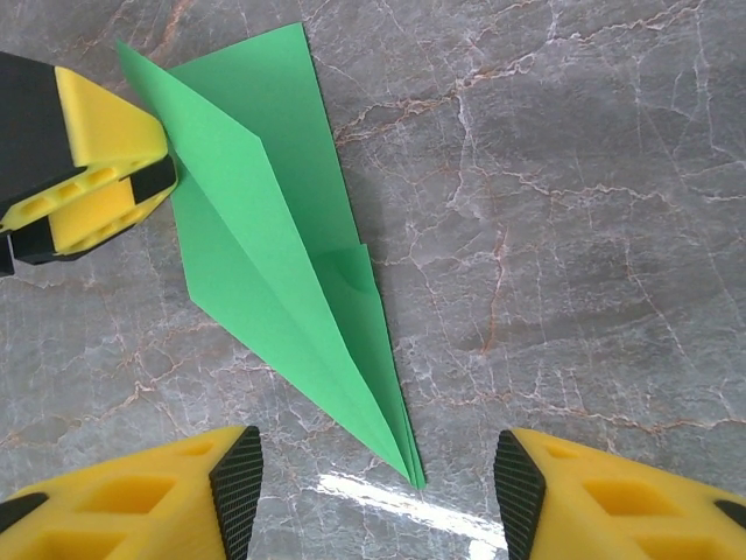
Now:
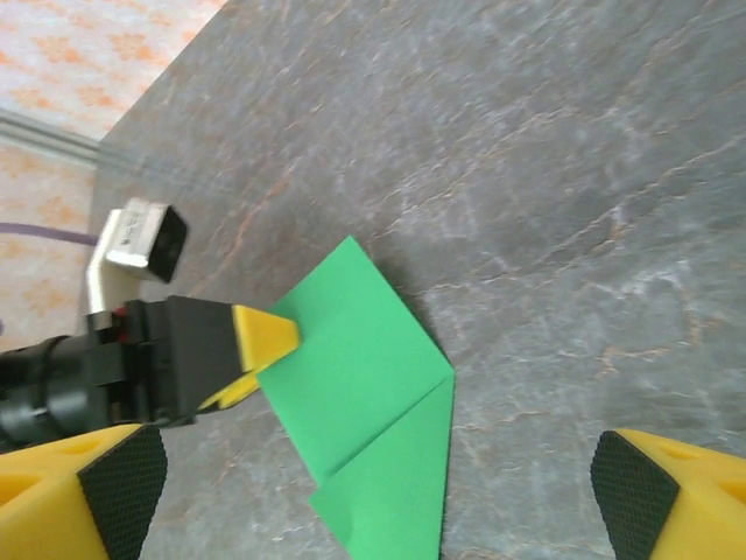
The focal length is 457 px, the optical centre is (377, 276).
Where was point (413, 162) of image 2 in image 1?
out of view
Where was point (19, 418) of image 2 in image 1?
out of view
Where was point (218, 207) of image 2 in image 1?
out of view
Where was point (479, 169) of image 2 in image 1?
out of view
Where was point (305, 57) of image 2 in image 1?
out of view
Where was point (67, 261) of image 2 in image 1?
out of view
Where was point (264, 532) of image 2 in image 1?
hidden
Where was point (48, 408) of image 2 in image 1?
out of view
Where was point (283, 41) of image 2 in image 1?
out of view
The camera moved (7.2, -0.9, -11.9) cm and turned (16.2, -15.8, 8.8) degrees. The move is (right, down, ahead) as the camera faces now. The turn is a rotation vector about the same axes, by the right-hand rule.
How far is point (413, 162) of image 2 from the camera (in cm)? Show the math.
Same point in image 1: out of view, so can't triangulate
Estimated depth ≈ 26.6 cm
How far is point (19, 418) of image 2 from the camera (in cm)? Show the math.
Same point in image 1: out of view, so can't triangulate
Estimated depth ≈ 22.5 cm
